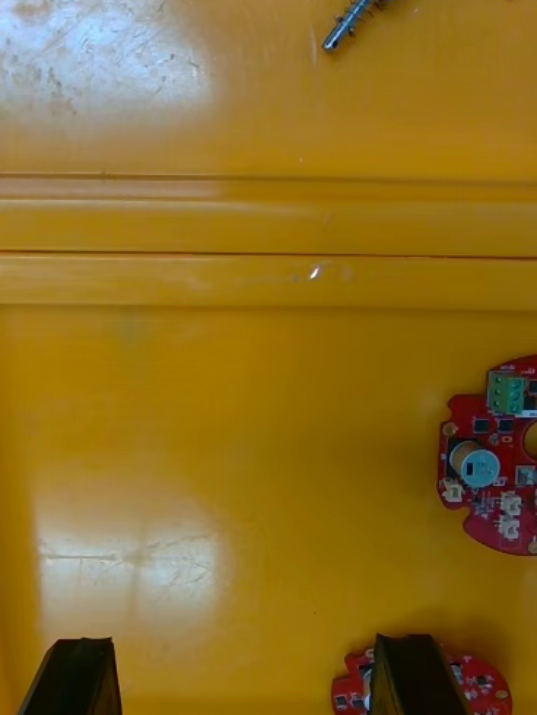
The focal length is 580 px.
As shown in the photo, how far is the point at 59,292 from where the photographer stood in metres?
0.17

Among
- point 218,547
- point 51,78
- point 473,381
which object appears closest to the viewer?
point 51,78

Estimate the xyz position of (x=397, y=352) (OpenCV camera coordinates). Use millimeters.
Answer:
(54, -2, 244)

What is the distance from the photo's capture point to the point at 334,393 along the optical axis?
249 millimetres

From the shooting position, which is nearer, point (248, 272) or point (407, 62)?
point (248, 272)

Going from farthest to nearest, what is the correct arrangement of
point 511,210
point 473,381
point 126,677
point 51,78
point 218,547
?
point 126,677, point 218,547, point 473,381, point 51,78, point 511,210

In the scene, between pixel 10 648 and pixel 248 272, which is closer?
pixel 248 272

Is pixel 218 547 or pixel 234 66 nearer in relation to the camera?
pixel 234 66

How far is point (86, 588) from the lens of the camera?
278mm

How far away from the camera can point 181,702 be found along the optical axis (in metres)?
0.30

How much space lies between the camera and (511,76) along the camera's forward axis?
0.21 m

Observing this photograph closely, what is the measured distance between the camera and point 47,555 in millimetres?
271

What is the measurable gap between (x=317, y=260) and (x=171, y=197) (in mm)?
45

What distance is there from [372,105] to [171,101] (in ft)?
0.24

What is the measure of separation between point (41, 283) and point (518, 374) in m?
0.19

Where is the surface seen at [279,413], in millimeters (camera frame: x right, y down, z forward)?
(5, 25, 251)

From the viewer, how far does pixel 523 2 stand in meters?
0.21

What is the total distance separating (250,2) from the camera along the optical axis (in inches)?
8.06

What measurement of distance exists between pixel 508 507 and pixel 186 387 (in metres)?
0.15

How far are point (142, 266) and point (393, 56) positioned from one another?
0.12 m

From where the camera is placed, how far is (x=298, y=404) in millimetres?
250

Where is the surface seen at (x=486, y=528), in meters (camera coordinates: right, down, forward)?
(0.097, 0.077, 0.254)

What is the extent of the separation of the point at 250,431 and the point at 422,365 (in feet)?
0.26
